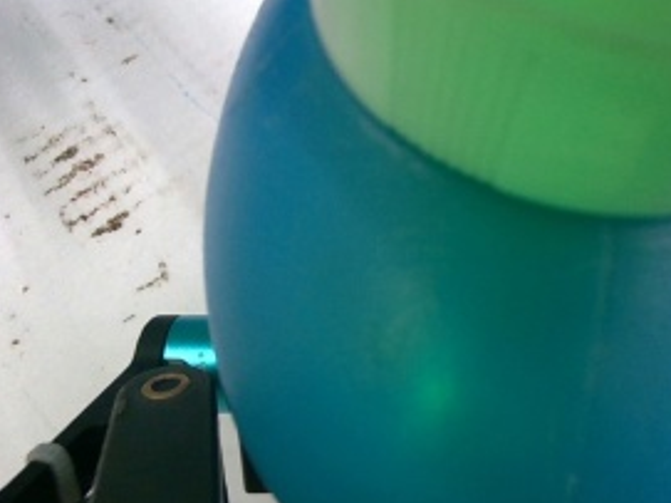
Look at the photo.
closer one? the surface at 372,494 / the smears at 80,174 Answer: The surface at 372,494
In this picture, how far from the camera is the surface at 85,83? Answer: 27.0 centimetres
Camera-to-surface at 261,422 range? Answer: 7.2 centimetres
How much distance separates the camera from the surface at 159,358? Answer: 9.6 centimetres
So which is further, the surface at 3,449 or the surface at 132,135? Answer: The surface at 132,135
how far the surface at 132,135 from the smears at 80,174 Answer: 2.9 centimetres
Estimate the distance between the camera and the surface at 172,444. Answer: 6.9 centimetres
